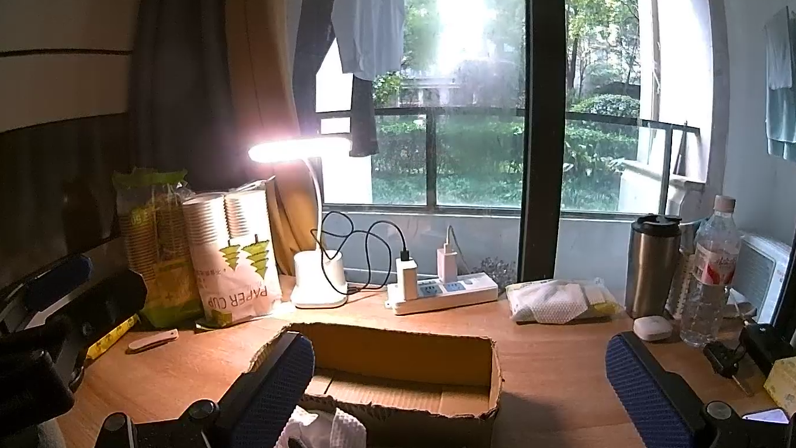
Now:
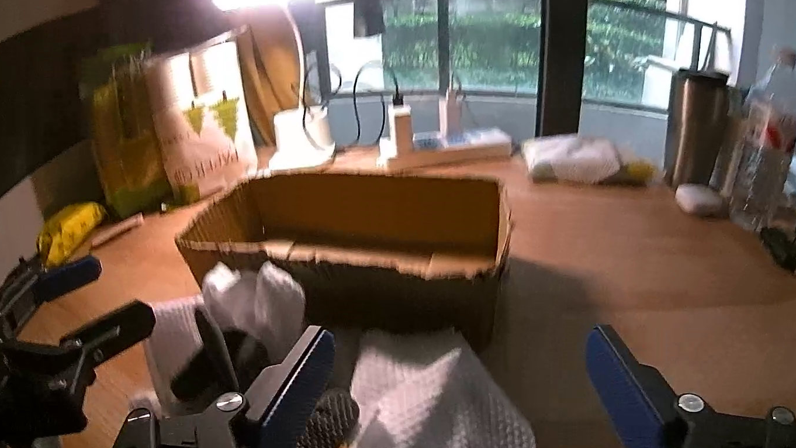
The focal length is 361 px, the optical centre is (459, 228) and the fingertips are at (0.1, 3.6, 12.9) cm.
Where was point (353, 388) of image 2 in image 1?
out of view
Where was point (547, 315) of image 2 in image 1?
[527, 435]
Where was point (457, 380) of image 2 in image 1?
out of view
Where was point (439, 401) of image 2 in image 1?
out of view
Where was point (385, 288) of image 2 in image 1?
[420, 424]
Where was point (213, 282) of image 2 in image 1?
[299, 421]
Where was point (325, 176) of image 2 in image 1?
[356, 328]
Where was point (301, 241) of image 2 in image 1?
[337, 378]
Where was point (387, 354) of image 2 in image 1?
out of view
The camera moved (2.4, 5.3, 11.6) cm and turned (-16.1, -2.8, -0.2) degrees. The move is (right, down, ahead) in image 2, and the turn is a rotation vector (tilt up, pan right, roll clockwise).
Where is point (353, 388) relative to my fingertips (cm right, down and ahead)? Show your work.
In image 1: out of view, so can't triangulate
Depth by eye: about 17.0 cm
Right of the camera: about -5.5 cm
Down from the camera: about 8.4 cm
From the fingertips = (right, down, depth) - fingertips = (-5.5, 8.4, 17.0) - (0.1, 3.6, 12.9) = (-5.6, 4.8, 4.1) cm
If I closed now, would that point be between the fingertips? no
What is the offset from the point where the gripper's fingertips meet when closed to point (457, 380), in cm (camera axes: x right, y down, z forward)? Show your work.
In image 1: out of view, so can't triangulate
Depth by eye: about 17.1 cm
Right of the camera: about -0.1 cm
Down from the camera: about 7.7 cm
From the fingertips = (right, down, depth) - fingertips = (-0.1, 7.7, 17.1) - (0.1, 3.6, 12.9) = (-0.2, 4.1, 4.2) cm
If I closed now, would that point be between the fingertips? no
